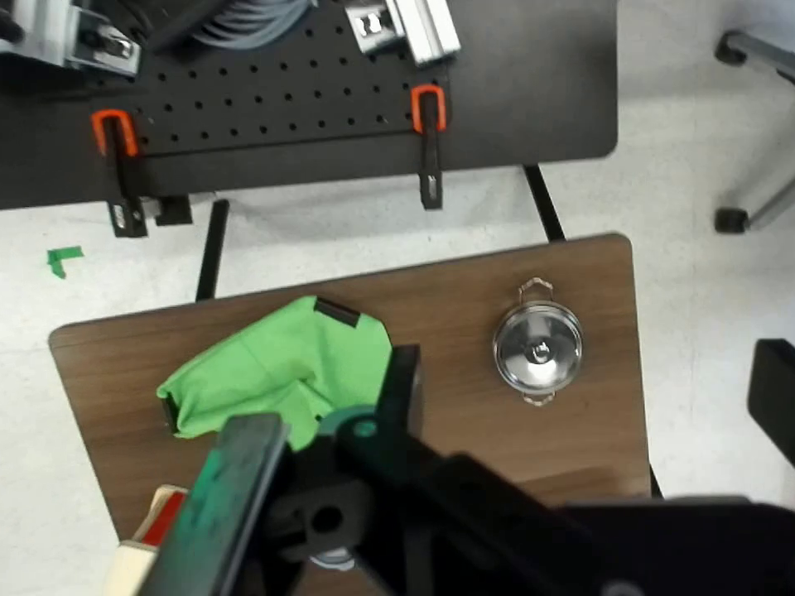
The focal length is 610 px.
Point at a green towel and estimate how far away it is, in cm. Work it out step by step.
Position in the image: (300, 367)
Edge pixels: (184, 437), (384, 327)
Span in pixels = sqrt((384 - 184)**2 + (437 - 327)**2) = 228 px
Actual span ~ 25.3 cm
Distance = focal length * actual span / span in pixels = 610 * 25.3 / 228 = 67.7 cm
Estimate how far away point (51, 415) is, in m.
1.431
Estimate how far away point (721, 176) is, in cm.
136.2
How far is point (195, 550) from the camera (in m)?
0.085
